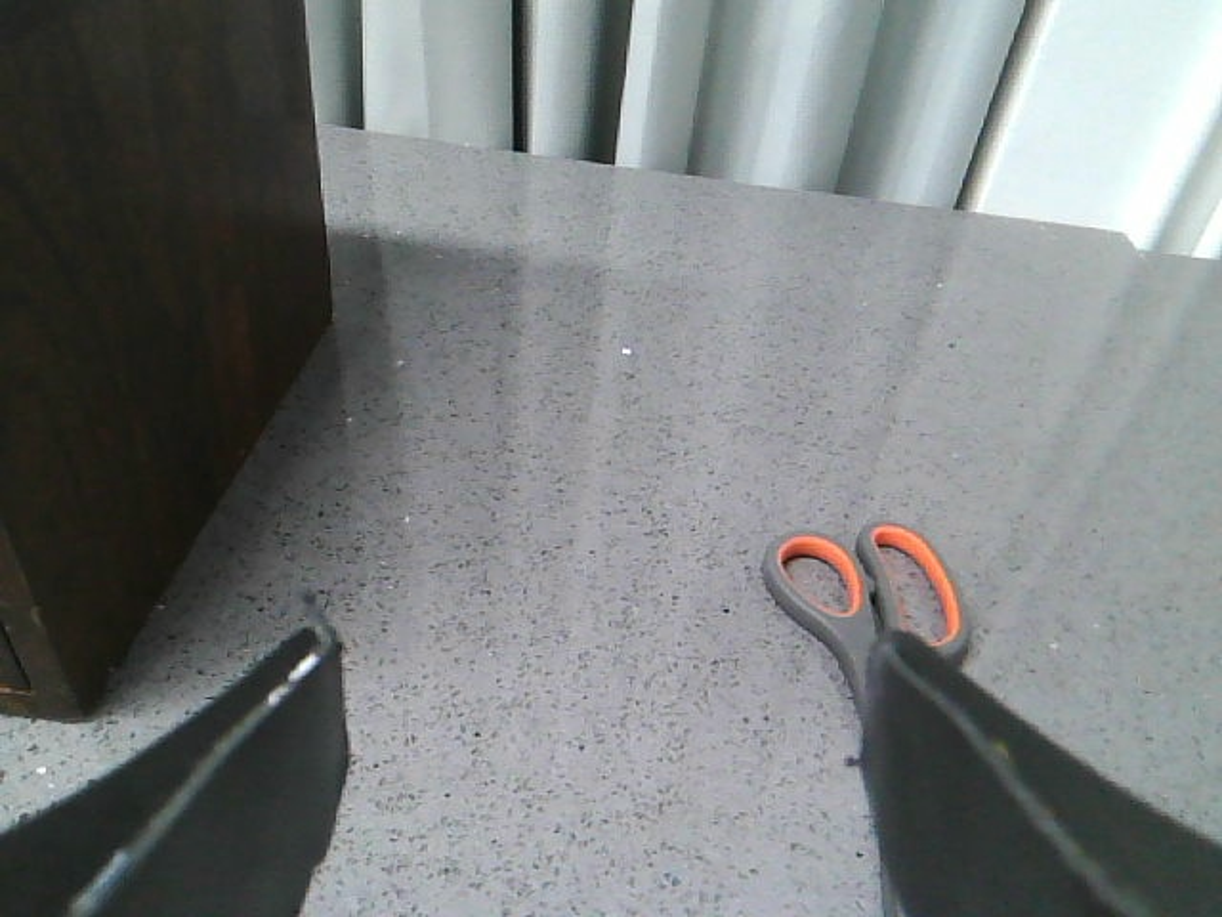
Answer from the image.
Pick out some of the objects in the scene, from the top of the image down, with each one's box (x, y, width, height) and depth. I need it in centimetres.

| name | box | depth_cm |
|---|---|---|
| dark brown wooden box | [0, 0, 330, 718] | 30.6 |
| gray and orange scissors | [762, 522, 208, 395] | 37.1 |

